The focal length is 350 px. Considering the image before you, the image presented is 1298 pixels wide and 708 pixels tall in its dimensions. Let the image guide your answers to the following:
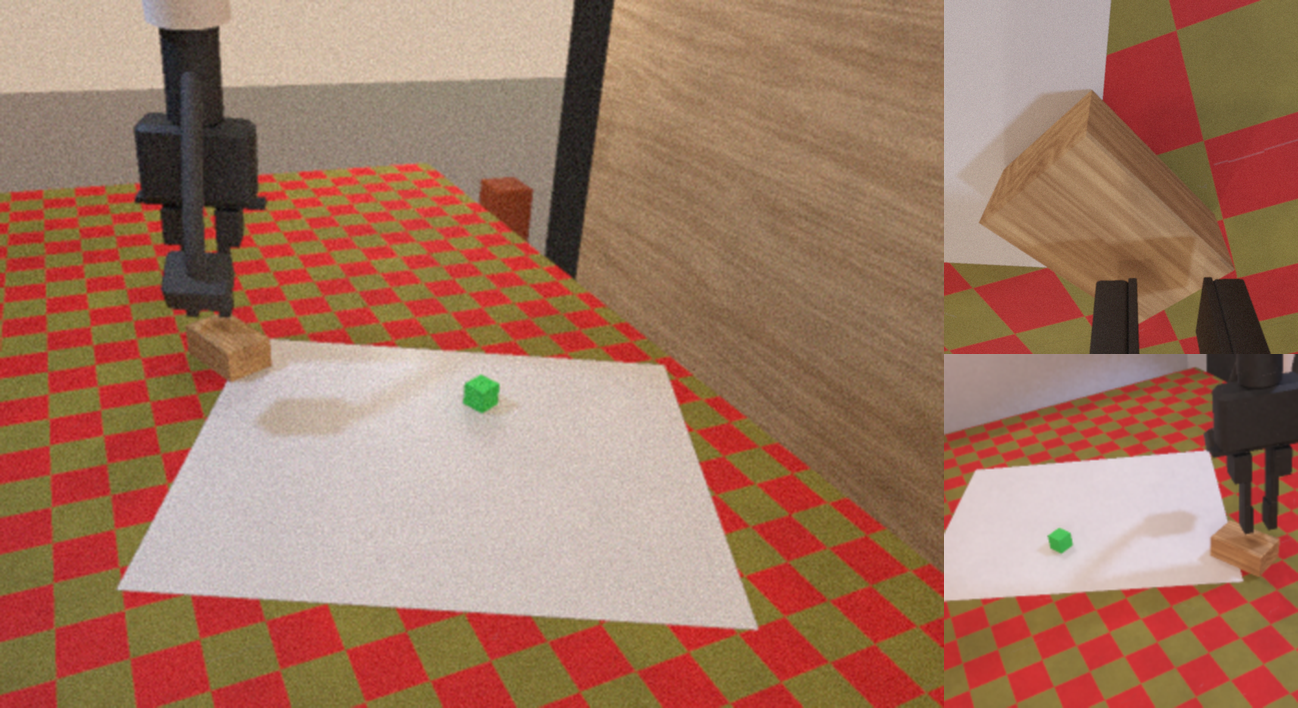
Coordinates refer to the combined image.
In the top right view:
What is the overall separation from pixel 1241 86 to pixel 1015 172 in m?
0.072

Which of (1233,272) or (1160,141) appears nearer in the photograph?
(1160,141)

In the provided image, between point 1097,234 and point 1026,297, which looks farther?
point 1026,297

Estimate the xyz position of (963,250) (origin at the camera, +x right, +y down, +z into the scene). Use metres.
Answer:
(-0.061, 0.029, 0.140)

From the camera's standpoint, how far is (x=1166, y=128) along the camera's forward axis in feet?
0.370

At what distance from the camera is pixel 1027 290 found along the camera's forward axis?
155 mm

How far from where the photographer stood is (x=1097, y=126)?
89 mm

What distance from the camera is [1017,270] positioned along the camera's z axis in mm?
148

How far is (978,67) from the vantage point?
0.101 m

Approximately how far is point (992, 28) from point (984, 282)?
104mm

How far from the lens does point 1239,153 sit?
0.118 meters

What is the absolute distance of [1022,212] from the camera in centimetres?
9.4

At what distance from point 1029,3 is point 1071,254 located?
0.225ft

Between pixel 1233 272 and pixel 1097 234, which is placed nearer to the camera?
pixel 1097 234

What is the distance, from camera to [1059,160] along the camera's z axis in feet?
0.280

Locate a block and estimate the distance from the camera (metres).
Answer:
(1107,211), 0.094 metres

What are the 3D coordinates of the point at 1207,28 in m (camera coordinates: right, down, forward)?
(0.024, -0.041, 0.096)

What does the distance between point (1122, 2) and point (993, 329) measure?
0.153m
